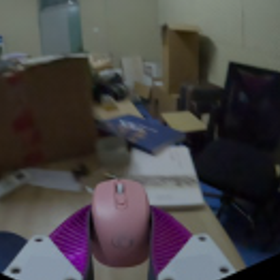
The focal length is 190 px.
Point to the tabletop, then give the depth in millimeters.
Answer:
(7, 218), 338 millimeters

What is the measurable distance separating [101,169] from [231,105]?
3.464ft

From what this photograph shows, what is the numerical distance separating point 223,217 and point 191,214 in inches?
41.87

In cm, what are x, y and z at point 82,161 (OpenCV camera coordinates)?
(-18.0, 6.8, 56.6)

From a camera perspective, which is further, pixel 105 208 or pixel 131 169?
pixel 131 169

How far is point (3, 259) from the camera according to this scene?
0.234 meters

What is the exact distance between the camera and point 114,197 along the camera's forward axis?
5.36 inches

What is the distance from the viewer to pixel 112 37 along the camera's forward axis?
322.4cm

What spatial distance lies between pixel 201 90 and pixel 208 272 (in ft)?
5.838

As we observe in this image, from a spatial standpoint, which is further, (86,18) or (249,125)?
(86,18)

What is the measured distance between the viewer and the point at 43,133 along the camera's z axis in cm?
50.8

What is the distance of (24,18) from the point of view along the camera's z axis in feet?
8.569

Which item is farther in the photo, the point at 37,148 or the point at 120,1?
the point at 120,1

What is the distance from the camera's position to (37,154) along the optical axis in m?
0.529

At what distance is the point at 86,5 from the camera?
2817 millimetres

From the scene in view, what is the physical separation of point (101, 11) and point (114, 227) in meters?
3.856

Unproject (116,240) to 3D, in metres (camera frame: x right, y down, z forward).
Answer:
(-0.015, 0.071, 0.117)

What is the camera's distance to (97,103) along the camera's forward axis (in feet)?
3.628
